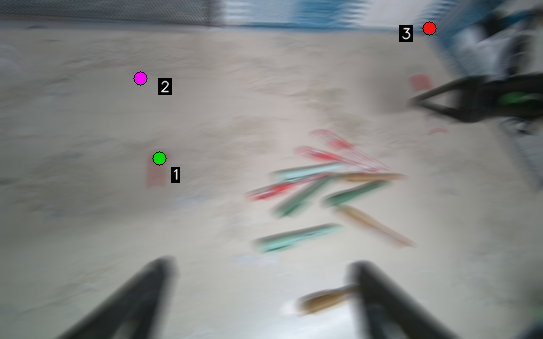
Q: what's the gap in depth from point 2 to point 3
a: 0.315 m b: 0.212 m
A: a
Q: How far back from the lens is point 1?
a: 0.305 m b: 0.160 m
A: a
